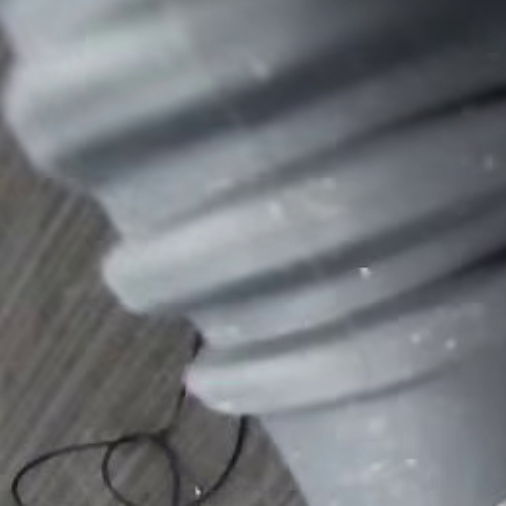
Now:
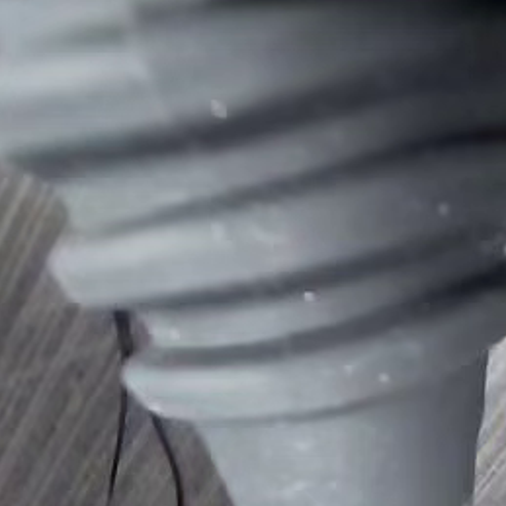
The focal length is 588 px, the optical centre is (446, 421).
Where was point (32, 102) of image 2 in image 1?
on the gripper
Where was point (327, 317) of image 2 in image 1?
moved
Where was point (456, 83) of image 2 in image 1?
on the gripper
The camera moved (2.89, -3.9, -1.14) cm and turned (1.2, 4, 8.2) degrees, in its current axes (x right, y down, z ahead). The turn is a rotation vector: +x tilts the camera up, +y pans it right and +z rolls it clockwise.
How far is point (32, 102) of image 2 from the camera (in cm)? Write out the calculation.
In image 1: it moves with the camera, so can't triangulate
Estimated depth ≈ 4.2 cm
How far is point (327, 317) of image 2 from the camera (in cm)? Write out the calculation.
In image 1: it moved, so can't triangulate
Estimated depth ≈ 5.0 cm
